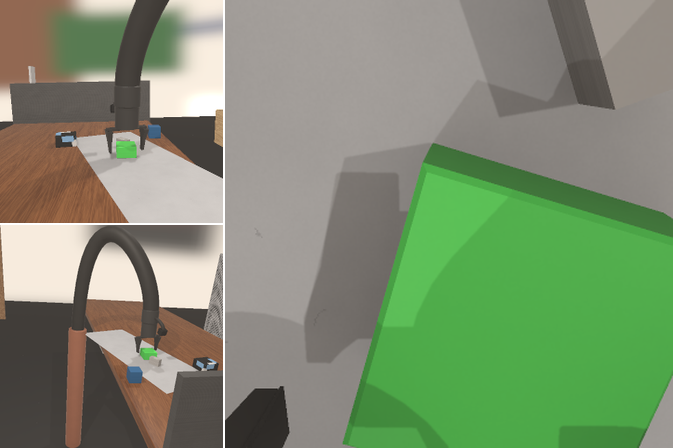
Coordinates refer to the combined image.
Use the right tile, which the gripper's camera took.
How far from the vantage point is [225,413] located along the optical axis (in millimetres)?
129

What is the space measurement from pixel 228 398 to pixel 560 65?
0.111 meters

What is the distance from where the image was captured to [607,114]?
0.107 metres

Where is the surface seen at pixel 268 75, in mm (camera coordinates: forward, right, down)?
(107, -38, -31)

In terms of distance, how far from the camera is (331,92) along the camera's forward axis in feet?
0.352

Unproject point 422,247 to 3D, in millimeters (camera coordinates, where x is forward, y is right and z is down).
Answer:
(83, -4, 4)

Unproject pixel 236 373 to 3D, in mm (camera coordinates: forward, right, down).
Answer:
(126, -52, 37)

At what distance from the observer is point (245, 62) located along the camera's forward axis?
4.18 inches

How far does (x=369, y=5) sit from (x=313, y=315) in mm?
70

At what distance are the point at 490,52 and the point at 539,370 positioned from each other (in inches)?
2.49

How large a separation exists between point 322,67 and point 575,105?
5.3 centimetres

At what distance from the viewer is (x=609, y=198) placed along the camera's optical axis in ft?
0.348

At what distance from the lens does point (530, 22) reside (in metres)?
0.103

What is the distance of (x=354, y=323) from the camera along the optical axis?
121 millimetres

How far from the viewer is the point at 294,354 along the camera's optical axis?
0.124m

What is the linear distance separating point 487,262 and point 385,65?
49mm

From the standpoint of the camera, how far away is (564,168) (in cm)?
11.0
